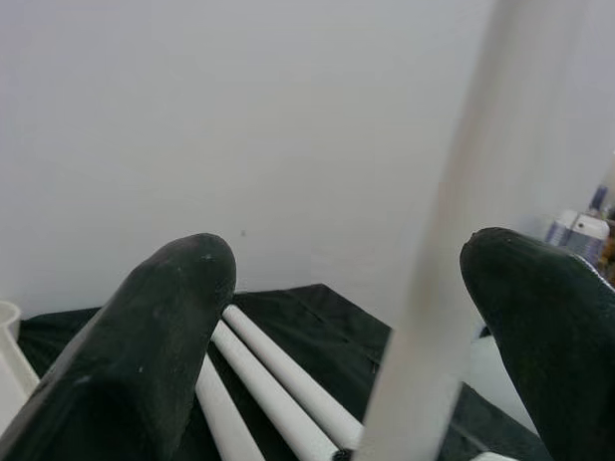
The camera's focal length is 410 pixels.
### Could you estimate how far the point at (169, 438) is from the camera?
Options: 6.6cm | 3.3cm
6.6cm

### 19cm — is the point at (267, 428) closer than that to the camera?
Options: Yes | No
No

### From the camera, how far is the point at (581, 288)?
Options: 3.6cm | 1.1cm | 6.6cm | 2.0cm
6.6cm

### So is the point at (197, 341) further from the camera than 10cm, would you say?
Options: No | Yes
No

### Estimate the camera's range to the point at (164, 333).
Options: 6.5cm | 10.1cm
6.5cm

